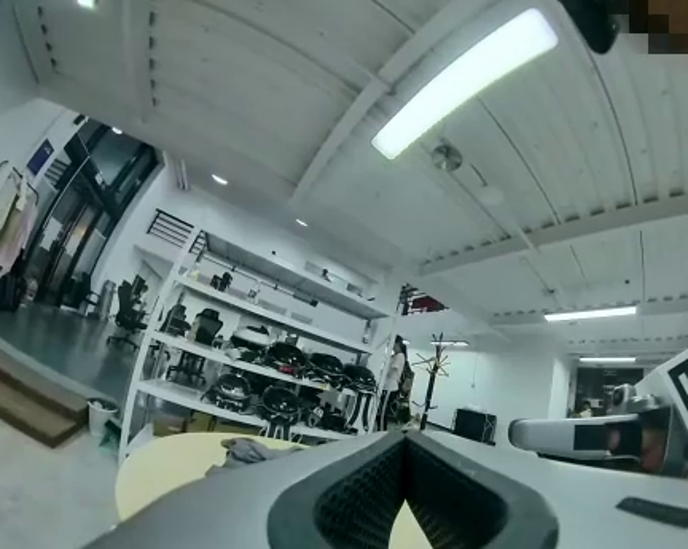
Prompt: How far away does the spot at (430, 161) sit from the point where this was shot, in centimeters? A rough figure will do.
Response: 184

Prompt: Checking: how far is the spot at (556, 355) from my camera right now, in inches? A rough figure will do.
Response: 132

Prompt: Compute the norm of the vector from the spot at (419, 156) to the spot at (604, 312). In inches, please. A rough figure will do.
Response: 108

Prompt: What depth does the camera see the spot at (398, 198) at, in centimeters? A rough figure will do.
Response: 236

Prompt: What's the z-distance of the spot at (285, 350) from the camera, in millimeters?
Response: 1983

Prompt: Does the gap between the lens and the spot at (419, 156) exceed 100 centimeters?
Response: Yes.

